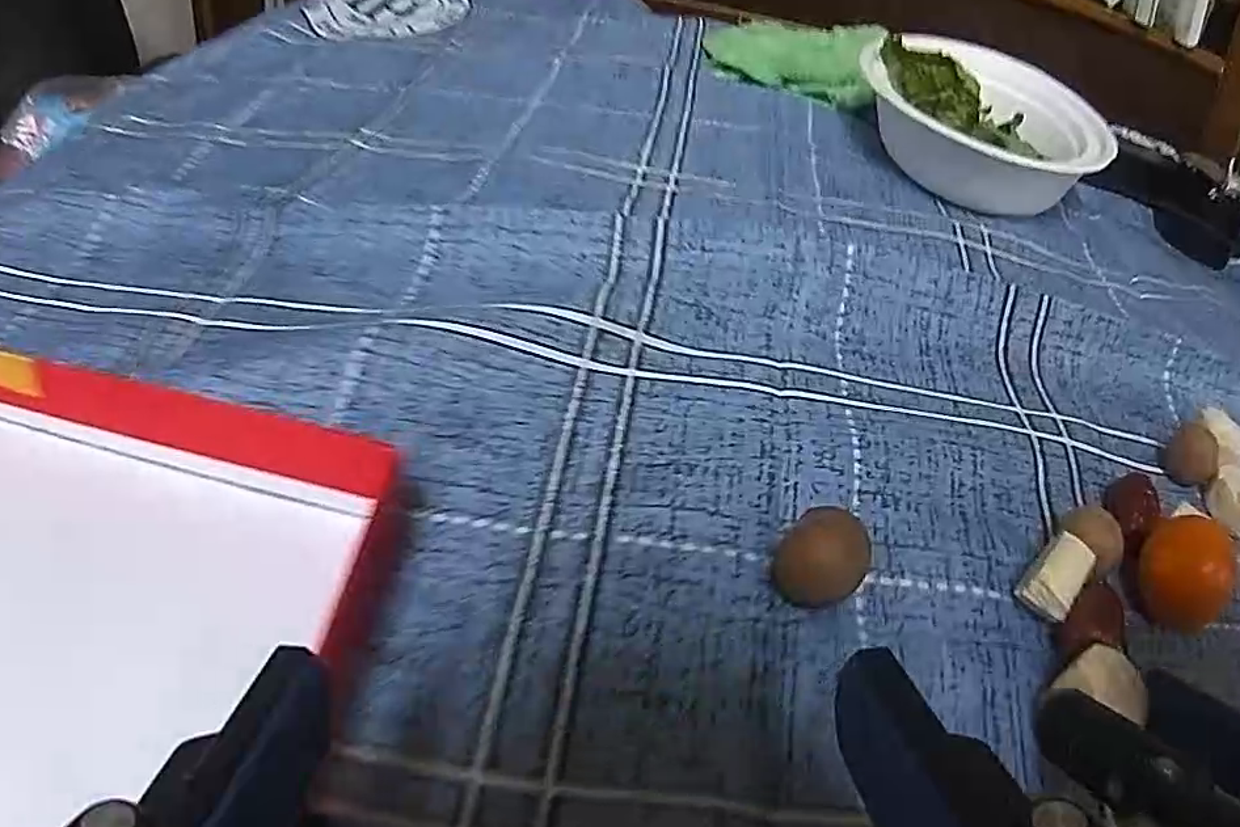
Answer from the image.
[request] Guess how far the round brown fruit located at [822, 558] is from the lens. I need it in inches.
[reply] It's about 7.4in away.
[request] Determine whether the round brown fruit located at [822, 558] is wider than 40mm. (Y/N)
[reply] N.
